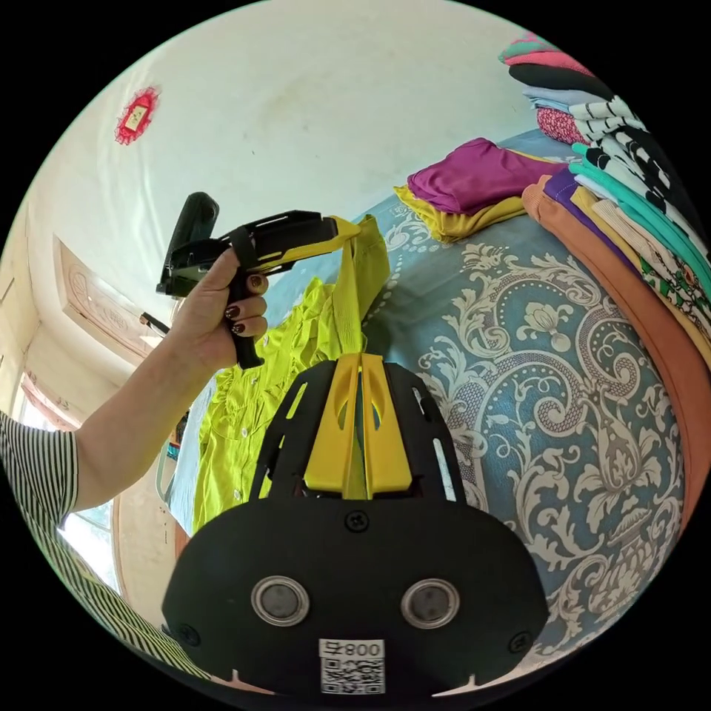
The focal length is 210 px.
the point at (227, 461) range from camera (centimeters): 34.7
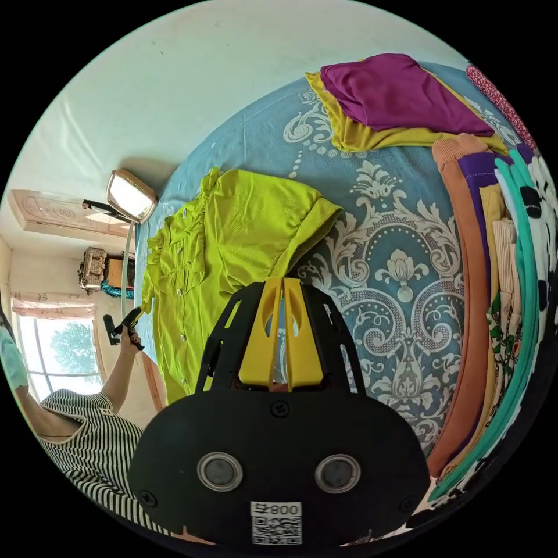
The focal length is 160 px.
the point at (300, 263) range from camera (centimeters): 20.2
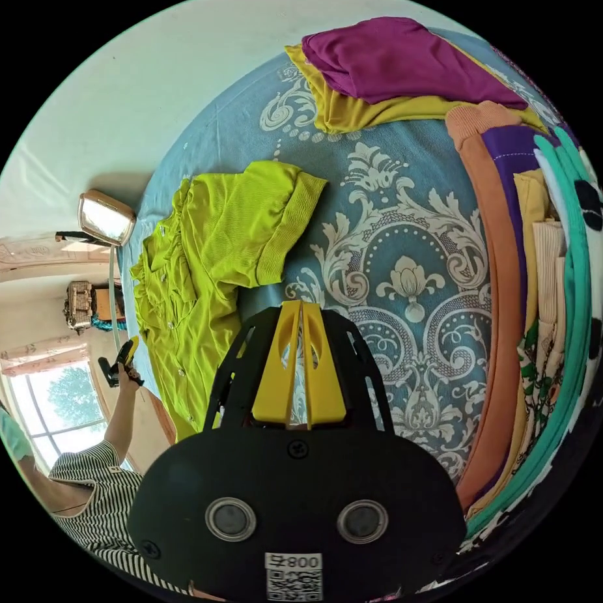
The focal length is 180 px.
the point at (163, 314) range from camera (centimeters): 37.9
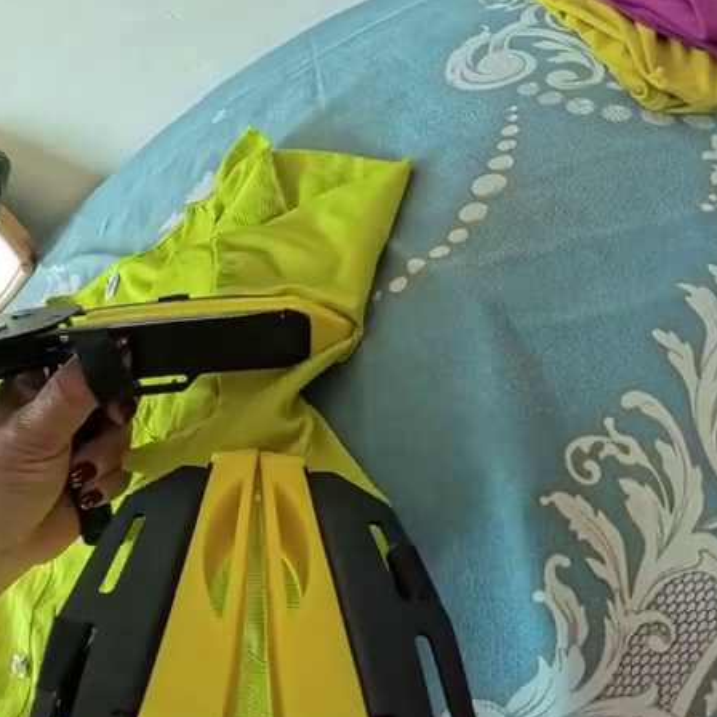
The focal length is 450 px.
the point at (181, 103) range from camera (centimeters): 57.1
